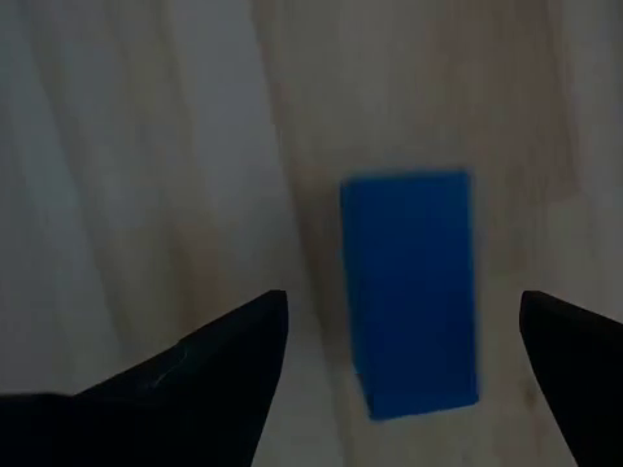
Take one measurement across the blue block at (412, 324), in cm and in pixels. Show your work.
Actual size: about 5.4 cm
Edges: (404, 173), (417, 414)
Apparent size = sqrt((417 - 404)^2 + (414 - 173)^2) = 241 px
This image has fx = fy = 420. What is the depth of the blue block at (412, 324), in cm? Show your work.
Depth = focal length * actual size / apparent size = 420 * 5.4 / 241 = 9.4 cm
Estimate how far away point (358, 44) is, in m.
0.120
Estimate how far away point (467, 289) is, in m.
0.094
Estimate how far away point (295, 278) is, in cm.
12.2
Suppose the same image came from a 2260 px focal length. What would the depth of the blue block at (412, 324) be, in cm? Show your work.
Depth = focal length * actual size / apparent size = 2260 * 5.4 / 241 = 50.6 cm
